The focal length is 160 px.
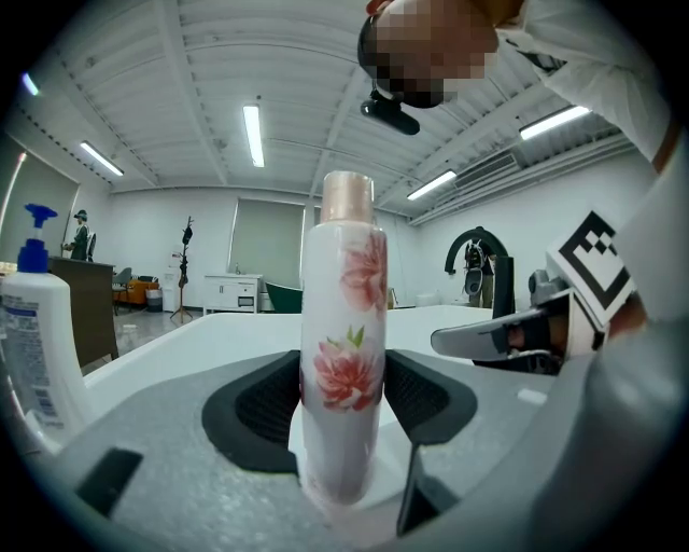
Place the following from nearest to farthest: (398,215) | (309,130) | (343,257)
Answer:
1. (343,257)
2. (309,130)
3. (398,215)

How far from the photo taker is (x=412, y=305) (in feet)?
14.644

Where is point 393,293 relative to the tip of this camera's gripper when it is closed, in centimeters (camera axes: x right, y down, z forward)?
(78.1, 31.6, 245.2)

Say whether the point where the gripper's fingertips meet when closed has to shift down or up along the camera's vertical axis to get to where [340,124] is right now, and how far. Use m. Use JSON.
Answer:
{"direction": "up", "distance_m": 1.948}

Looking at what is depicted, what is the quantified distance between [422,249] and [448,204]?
157.2 centimetres

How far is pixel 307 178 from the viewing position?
3.197 meters

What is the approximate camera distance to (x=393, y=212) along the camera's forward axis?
4439 mm

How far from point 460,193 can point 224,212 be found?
16.854 ft

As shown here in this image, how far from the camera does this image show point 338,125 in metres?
1.703

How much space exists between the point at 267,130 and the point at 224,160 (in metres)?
1.197

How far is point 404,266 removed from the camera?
4.430 meters

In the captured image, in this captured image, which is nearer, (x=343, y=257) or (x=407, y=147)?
(x=343, y=257)

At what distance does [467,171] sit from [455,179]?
0.299 meters

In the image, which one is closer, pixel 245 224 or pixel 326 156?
pixel 326 156

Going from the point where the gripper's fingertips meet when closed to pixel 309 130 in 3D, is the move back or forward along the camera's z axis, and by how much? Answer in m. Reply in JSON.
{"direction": "forward", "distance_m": 1.854}

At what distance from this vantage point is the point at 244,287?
2.669 meters

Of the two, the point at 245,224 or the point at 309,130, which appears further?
the point at 245,224

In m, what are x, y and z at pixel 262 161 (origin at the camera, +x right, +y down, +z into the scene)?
(-1.308, -1.740, 2.127)

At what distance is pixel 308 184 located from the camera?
3440 mm

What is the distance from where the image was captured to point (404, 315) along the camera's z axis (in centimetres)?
89.7

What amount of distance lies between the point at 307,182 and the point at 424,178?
2.559 m

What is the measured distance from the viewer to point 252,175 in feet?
9.549

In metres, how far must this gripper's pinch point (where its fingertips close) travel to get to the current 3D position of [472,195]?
3.913

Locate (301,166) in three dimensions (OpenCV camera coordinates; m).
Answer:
(-0.836, -2.040, 2.807)

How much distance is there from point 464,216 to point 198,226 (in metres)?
6.022

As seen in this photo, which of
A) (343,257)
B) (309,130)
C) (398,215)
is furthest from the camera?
(398,215)

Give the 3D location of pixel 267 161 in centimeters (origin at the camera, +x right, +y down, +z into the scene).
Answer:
(-145.1, -206.5, 254.9)
